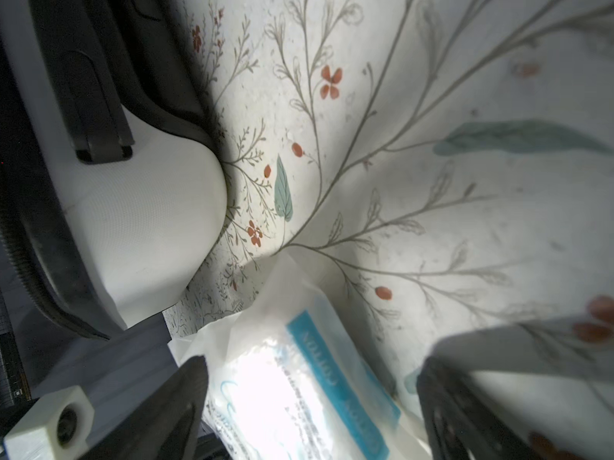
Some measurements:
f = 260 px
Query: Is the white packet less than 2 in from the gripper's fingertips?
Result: Yes.
